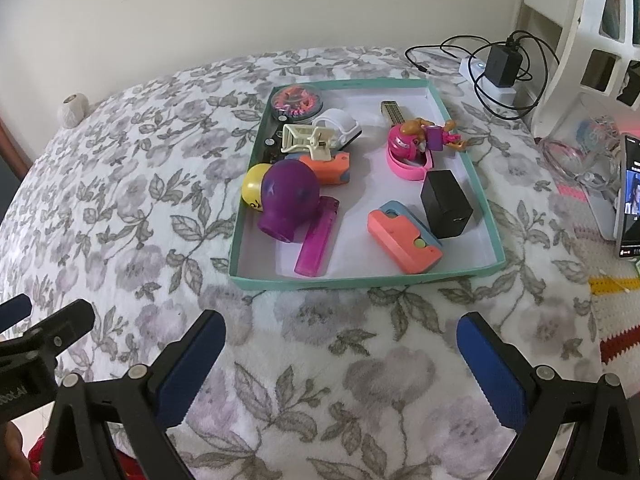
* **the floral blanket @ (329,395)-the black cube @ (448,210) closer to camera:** floral blanket
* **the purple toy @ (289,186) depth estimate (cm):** 23.0
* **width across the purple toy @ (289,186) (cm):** 5.0
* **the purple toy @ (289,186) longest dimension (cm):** 7.3
